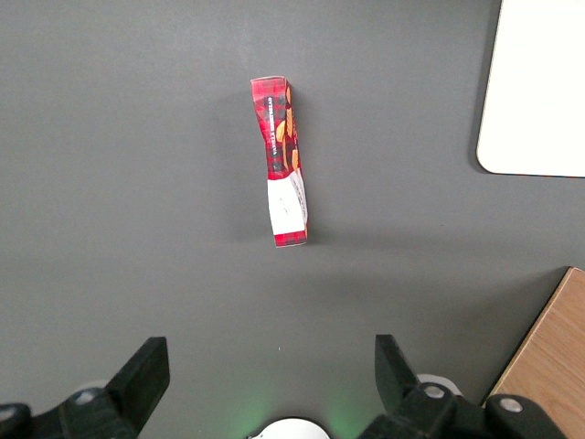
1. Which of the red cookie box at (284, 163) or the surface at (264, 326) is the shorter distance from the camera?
It looks like the red cookie box at (284, 163) is nearer.
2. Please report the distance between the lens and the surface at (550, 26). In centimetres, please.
Its depth is about 48.5 cm.
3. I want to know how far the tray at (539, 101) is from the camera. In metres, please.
Approximately 0.508 m.
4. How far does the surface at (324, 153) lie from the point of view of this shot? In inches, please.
I'd say 21.2 in.
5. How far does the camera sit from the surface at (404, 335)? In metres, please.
The surface at (404, 335) sits about 0.616 m away.
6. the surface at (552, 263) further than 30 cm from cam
yes
